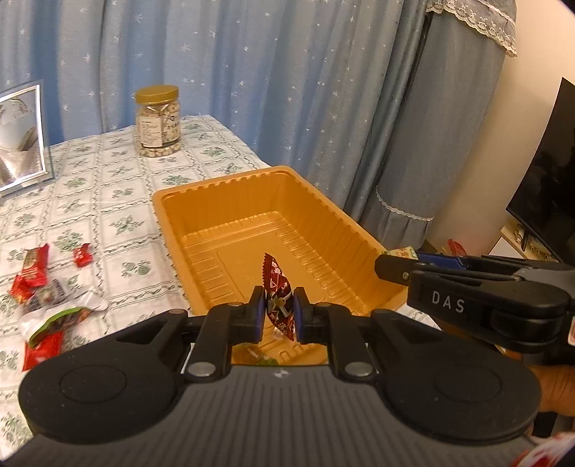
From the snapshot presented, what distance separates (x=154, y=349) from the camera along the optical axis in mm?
65

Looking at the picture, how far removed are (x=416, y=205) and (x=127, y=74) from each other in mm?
1301

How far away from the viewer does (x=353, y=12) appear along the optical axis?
2.631ft

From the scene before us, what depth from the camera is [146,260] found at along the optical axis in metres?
0.31

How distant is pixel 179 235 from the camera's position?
338 millimetres

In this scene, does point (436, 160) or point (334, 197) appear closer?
point (436, 160)

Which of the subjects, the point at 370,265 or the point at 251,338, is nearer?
the point at 251,338

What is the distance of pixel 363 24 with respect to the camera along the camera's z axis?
0.86m

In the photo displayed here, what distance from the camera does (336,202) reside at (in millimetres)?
1430

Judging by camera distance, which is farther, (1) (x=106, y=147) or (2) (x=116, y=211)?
(1) (x=106, y=147)

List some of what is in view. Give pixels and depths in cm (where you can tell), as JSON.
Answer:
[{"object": "dark screen", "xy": [550, 194]}, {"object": "dark red snack packet", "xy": [275, 294], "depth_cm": 14.1}, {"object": "orange tray", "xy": [230, 200], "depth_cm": 37.4}]

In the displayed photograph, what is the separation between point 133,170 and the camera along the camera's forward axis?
454 millimetres

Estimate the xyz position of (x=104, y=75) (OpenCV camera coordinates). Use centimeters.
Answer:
(-47.2, -40.6, 51.7)

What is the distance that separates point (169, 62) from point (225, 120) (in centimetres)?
31.6

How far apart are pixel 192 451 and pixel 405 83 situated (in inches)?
52.38

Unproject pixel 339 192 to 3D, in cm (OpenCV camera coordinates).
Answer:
(31.0, -18.3, 138.6)

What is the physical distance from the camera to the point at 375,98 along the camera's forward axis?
106.7 cm

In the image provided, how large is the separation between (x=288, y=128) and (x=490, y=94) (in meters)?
0.91
